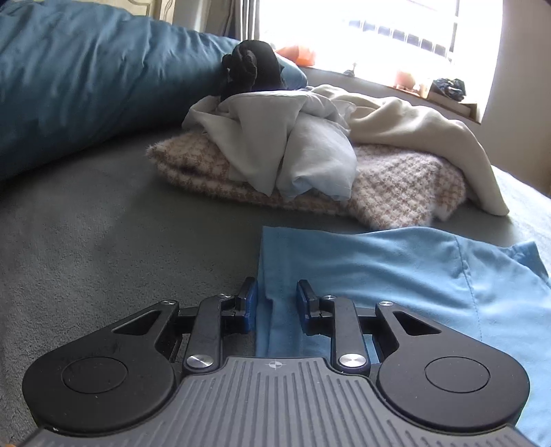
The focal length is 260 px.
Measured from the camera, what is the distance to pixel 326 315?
9.8 centimetres

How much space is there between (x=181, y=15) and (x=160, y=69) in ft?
3.45

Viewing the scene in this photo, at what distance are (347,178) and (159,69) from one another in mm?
329

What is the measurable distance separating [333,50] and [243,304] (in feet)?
7.50

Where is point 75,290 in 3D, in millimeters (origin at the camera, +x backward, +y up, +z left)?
(-127, -41, 131)

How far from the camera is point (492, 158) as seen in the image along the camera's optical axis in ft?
3.77

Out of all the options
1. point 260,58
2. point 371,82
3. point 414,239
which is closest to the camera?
point 414,239

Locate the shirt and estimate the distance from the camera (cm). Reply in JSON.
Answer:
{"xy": [378, 268], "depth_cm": 16.9}

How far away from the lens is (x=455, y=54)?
1.40 m

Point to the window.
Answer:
[378,31]

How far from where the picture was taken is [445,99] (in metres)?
1.21

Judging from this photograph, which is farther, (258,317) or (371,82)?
(371,82)

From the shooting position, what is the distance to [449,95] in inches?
48.70

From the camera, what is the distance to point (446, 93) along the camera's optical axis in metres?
1.24

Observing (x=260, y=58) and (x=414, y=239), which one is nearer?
(x=414, y=239)

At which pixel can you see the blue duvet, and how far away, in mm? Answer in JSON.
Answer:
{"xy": [86, 79], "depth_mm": 215}

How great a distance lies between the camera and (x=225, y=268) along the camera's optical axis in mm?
167

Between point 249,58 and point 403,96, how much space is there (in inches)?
53.61

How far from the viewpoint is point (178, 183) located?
22.5 cm

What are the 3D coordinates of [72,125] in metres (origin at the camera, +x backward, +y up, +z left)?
(-0.223, 0.125, 0.250)

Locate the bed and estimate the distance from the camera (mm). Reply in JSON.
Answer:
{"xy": [103, 240], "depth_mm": 166}
